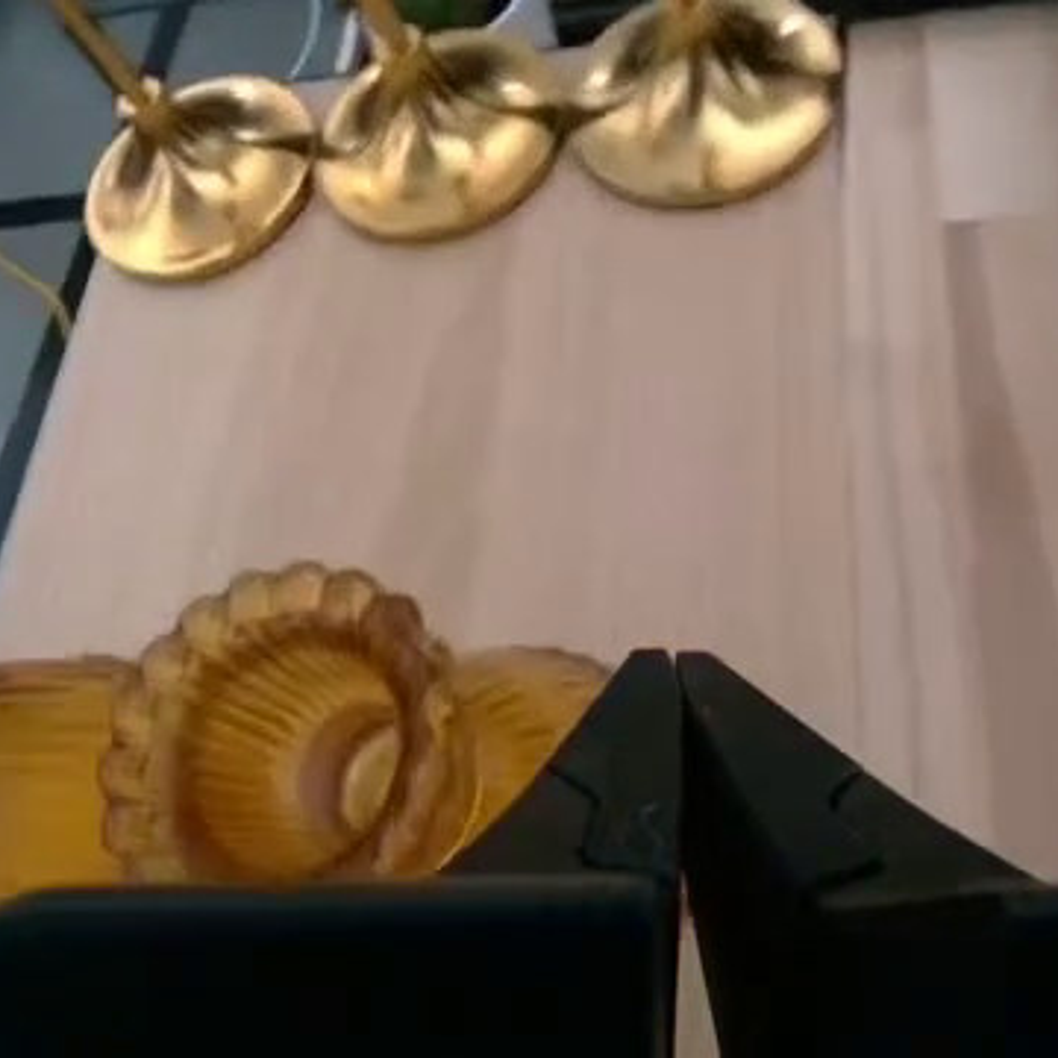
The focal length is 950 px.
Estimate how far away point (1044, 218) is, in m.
0.373
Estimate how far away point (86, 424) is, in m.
0.233
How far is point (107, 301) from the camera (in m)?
0.248
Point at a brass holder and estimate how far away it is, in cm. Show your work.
Pixel: (709, 77)
Edges: (574, 104), (836, 104)
Apparent size = 836 − 574 = 262 px
Real size ≈ 6.2 cm
Depth = focal length × real size ÷ apparent size = 950 × 6.2 ÷ 262 = 22.5 cm
